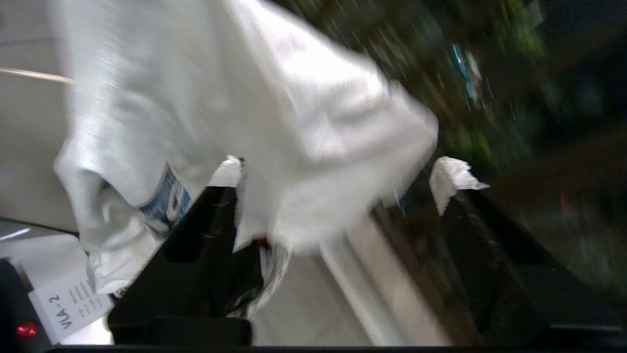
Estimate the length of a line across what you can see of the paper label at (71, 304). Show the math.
Physical size ~ 9.6 cm
Edges: (59, 279), (83, 327)
Apparent size = sqrt((83 - 59)**2 + (327 - 279)**2) = 54 px
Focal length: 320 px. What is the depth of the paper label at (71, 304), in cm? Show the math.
Depth = focal length * physical size / apparent size = 320 * 9.6 / 54 = 56.9 cm
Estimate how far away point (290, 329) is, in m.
0.945
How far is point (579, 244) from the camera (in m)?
0.545
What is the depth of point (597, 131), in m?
0.460
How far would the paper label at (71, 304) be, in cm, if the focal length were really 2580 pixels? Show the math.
Depth = focal length * physical size / apparent size = 2580 * 9.6 / 54 = 458.7 cm
